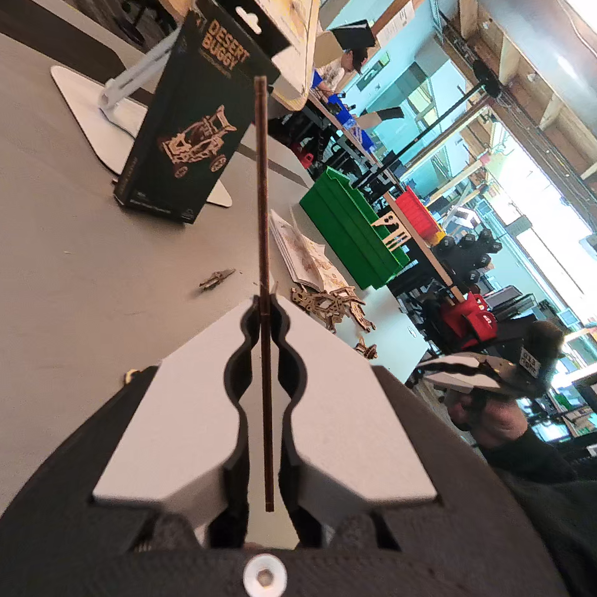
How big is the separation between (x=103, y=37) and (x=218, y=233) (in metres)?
0.39

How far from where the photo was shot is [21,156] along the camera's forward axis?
0.939ft

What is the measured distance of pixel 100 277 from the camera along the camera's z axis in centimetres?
27.2

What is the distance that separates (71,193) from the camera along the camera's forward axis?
30.5cm

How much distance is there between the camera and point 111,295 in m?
0.27

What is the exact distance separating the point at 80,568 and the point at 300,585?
3.4 centimetres

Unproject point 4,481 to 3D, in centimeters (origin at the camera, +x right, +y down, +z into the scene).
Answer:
(-14.4, 8.9, 14.9)

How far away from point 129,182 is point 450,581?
1.217 ft

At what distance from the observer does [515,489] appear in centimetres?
37.5

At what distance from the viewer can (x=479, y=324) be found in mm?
2698

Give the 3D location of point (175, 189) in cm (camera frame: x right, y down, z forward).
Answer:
(-13.2, -11.1, 37.0)

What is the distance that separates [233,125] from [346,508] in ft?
1.25

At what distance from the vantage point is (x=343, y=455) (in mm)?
69

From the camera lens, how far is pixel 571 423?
12.473ft

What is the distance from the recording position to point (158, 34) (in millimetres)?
3294

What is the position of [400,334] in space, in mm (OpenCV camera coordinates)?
(245, 96, 891)

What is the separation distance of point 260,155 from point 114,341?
7.24 inches
